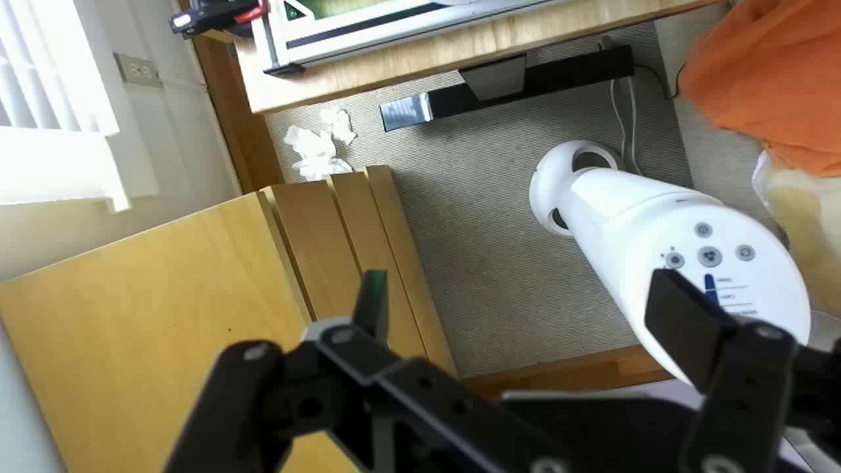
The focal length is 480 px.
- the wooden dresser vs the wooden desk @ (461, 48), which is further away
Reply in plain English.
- Seen from the camera, of the wooden dresser and the wooden desk @ (461, 48) the further one is the wooden dresser.
